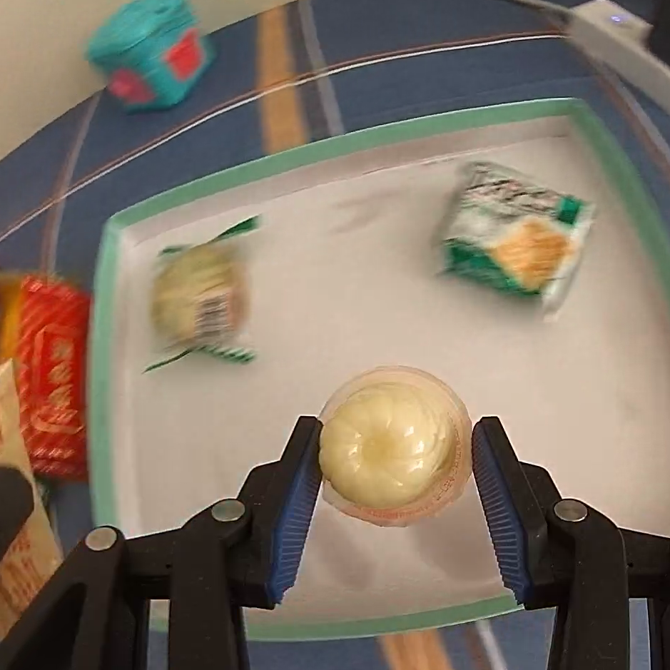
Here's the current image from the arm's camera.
Prompt: Edge to edge, how wide is the green-edged cracker packet at (514, 236)?
A. 12 centimeters B. 6 centimeters
Response: B. 6 centimeters

